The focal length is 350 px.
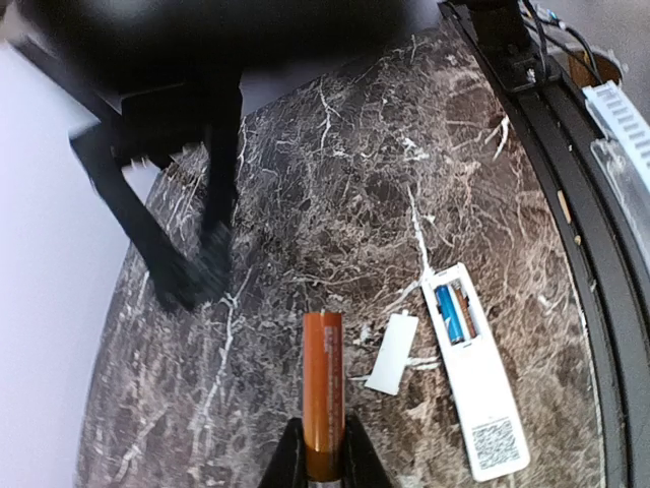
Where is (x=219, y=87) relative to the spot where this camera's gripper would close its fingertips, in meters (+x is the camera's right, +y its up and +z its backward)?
(-0.039, 0.113, -0.025)

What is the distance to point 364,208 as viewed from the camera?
344 mm

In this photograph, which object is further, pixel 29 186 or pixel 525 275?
pixel 29 186

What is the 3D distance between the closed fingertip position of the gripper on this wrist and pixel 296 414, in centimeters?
20.2

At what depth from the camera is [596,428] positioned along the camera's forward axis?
145 mm

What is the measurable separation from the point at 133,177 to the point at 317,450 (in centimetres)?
84.1

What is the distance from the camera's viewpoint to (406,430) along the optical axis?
0.218m

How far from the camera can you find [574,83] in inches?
10.33

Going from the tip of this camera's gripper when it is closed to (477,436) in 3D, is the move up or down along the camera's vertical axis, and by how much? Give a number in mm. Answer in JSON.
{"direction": "down", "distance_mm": 60}

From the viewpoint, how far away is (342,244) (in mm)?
337

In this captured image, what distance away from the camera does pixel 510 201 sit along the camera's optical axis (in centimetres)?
25.6

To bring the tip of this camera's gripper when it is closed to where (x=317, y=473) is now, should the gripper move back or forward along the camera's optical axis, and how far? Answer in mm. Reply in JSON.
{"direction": "back", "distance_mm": 21}

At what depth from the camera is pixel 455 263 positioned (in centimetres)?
26.1

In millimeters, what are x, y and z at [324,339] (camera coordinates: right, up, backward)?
(2, -23, -82)

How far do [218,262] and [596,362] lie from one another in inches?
9.05

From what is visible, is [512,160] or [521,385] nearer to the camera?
[521,385]

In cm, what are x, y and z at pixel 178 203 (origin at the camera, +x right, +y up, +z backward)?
(-25.6, 7.7, -60.7)

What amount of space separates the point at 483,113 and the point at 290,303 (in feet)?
0.908

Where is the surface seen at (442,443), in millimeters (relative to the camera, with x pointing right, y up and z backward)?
(85, -134, -199)

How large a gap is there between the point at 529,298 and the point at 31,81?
37.21 inches

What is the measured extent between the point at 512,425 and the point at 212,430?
27.7 cm

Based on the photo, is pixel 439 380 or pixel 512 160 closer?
pixel 439 380

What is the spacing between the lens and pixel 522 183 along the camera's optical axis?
0.840 feet

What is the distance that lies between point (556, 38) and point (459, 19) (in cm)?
17.5

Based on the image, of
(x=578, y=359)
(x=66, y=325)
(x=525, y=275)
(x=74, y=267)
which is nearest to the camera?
(x=578, y=359)

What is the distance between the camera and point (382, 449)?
219 mm

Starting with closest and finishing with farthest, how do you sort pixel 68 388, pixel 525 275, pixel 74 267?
pixel 525 275, pixel 68 388, pixel 74 267
